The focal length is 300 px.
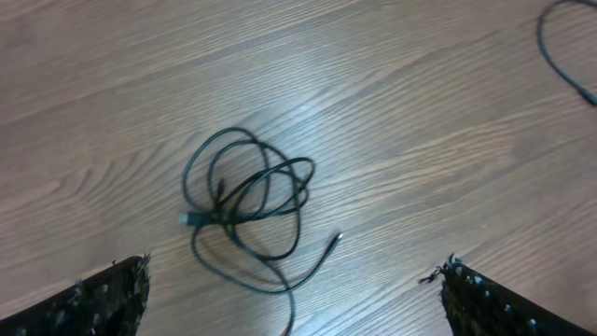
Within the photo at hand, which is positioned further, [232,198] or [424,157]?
[424,157]

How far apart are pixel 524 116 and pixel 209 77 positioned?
454 mm

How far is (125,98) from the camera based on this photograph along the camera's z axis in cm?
38.9

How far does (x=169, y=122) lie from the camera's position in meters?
0.394

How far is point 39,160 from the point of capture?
14.90 inches

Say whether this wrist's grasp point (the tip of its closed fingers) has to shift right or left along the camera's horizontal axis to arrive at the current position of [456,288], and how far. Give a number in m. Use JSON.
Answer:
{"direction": "right", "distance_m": 0.047}

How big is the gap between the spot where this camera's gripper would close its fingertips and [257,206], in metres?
0.314

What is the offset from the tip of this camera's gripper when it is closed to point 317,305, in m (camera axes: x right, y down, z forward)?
(0.025, 0.153, 0.315)

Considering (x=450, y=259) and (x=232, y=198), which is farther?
(x=450, y=259)

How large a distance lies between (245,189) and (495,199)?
358mm

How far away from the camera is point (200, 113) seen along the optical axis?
1.305ft

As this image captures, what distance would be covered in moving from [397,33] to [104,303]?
45.5 cm

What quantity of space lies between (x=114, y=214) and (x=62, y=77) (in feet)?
0.613

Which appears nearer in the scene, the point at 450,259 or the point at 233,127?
the point at 233,127

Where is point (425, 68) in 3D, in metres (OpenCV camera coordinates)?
(0.179, -0.141, 0.427)

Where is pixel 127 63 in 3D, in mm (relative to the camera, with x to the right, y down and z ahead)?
(-223, -135, 390)

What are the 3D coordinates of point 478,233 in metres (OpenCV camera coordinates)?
(0.259, 0.094, 0.434)

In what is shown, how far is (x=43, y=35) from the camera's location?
0.381 meters

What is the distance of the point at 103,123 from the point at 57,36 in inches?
4.87

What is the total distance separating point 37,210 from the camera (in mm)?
378

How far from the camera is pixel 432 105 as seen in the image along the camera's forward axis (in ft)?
1.404

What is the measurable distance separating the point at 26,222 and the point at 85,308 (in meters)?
0.427

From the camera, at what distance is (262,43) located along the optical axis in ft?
1.333

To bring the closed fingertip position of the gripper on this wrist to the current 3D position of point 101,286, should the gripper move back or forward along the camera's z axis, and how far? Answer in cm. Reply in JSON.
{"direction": "back", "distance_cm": 2.2}

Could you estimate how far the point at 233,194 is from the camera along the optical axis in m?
0.401
